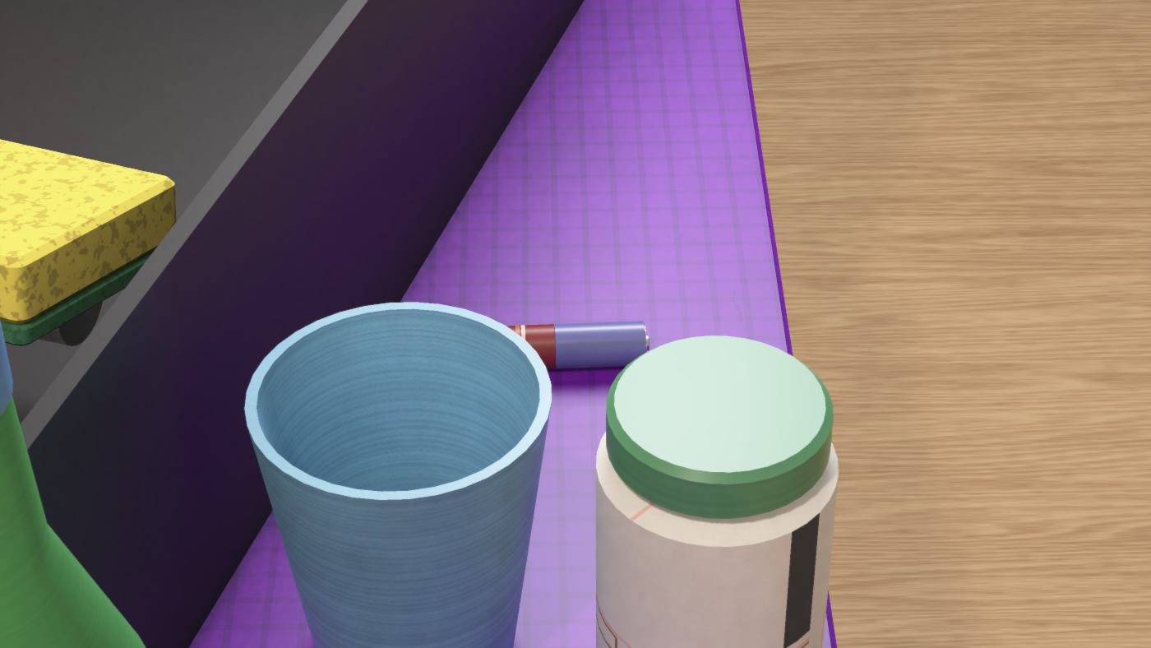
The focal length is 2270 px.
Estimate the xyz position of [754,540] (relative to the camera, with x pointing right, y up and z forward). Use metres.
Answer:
(0.043, -0.052, 0.545)

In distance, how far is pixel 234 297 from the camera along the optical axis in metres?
0.619

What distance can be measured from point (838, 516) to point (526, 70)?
111.1cm

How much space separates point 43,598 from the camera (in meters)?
0.405

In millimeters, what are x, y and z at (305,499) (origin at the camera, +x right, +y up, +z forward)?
(-66, -43, 558)

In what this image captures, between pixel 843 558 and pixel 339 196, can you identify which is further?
pixel 843 558

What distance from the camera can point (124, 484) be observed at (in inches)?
22.51

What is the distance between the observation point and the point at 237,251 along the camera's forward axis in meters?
0.614

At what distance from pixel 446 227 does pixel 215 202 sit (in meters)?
0.201

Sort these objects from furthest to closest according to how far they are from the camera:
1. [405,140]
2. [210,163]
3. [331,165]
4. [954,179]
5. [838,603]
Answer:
[954,179] > [838,603] > [210,163] > [405,140] > [331,165]

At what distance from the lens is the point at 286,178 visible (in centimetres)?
63.9

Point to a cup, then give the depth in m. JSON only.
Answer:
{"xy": [404, 433], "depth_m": 0.627}

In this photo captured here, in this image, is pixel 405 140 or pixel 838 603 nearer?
pixel 405 140

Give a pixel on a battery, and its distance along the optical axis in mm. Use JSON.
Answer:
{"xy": [586, 343], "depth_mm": 719}

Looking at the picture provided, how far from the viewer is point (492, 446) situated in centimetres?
61.8

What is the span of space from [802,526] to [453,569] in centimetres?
8.9

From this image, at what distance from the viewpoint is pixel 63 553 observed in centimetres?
41.5

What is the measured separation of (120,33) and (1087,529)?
47.46 inches

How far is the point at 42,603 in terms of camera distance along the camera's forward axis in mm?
405
